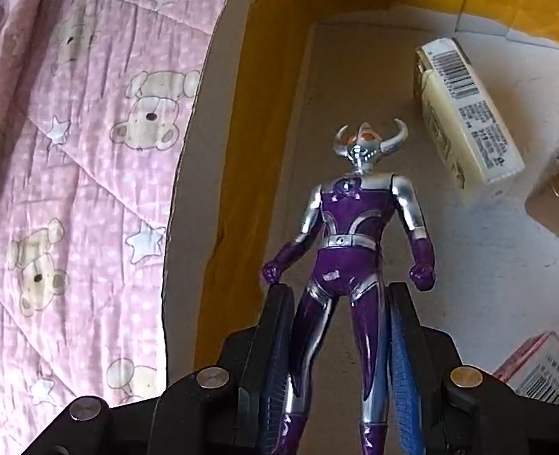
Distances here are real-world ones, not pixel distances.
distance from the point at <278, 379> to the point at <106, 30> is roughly 303 mm
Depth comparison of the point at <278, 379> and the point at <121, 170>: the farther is the point at <121, 170>.
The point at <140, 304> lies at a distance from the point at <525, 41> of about 288 mm.
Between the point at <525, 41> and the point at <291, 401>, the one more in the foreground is the point at <291, 401>.
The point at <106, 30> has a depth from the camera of 289 mm.
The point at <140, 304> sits 239 mm from the camera.
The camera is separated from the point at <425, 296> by 208 mm.
